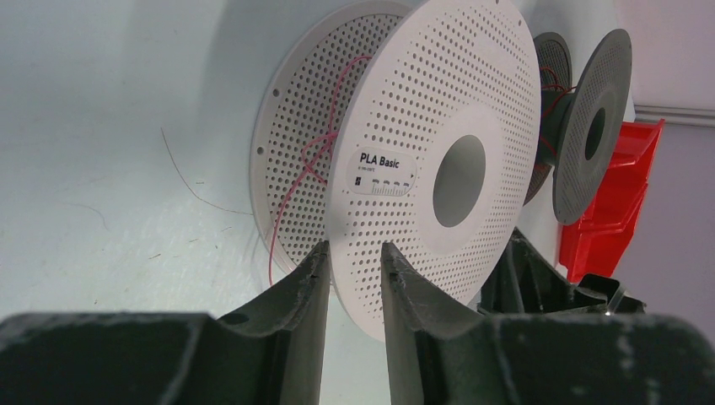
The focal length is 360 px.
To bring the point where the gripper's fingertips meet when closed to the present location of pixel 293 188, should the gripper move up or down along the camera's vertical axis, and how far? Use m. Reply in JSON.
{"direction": "up", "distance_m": 0.027}

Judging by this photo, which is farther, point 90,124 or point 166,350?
point 90,124

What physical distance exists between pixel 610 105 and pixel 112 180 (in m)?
0.44

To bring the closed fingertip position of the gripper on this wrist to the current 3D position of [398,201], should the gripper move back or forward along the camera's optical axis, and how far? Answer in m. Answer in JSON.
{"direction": "forward", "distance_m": 0.021}

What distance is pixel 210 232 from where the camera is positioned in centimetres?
18.0

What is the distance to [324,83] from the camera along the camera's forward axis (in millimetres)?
203

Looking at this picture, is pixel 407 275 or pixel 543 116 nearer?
pixel 407 275

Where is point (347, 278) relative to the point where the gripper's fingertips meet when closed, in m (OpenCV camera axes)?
(-0.004, 0.014, 0.009)

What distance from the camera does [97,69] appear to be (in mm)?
132

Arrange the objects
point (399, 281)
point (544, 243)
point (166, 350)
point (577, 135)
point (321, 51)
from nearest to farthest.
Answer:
1. point (166, 350)
2. point (399, 281)
3. point (321, 51)
4. point (577, 135)
5. point (544, 243)

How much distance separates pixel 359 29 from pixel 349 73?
0.083 ft

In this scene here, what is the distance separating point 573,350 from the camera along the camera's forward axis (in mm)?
32

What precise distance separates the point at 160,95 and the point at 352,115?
0.08 meters

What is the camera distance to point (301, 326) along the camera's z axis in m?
0.07

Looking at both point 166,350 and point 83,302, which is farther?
point 83,302

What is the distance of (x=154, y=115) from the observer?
0.489 ft

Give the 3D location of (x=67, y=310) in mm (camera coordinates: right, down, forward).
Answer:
(-119, 44, 146)

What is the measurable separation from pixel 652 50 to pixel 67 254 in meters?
0.81

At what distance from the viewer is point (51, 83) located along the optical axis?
0.409 ft

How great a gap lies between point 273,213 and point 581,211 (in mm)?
367

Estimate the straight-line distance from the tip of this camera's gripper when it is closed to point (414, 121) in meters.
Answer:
0.06

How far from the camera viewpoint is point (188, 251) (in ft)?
0.57

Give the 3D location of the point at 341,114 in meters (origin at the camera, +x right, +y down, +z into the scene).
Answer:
(-0.011, -0.052, 0.215)

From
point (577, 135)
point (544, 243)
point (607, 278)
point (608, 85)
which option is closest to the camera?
point (577, 135)

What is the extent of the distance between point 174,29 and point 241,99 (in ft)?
0.13

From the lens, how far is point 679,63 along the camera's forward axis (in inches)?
24.43

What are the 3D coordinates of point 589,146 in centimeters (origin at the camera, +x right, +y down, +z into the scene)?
(24.9, -6.1, 39.0)
